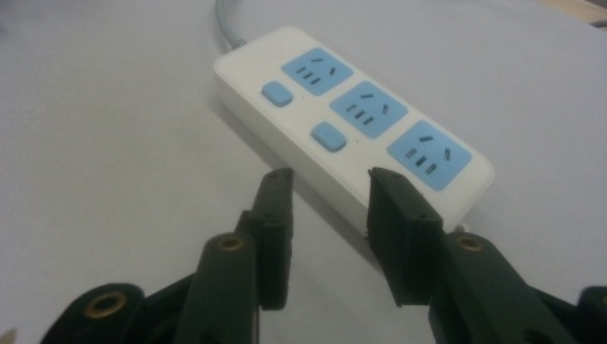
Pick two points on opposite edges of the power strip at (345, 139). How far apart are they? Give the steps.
Physical span ~ 16.3 cm
Edges: (226, 55), (458, 219)
Span in the image = sqrt((458 - 226)**2 + (219 - 55)**2) = 284 px
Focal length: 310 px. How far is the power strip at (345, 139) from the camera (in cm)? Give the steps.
Depth = focal length * physical span / span in the image = 310 * 16.3 / 284 = 17.8 cm
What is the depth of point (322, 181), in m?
0.16
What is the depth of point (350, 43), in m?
0.26
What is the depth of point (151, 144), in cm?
19.3
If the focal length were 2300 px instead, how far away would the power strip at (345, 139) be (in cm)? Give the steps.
Depth = focal length * physical span / span in the image = 2300 * 16.3 / 284 = 132.0 cm
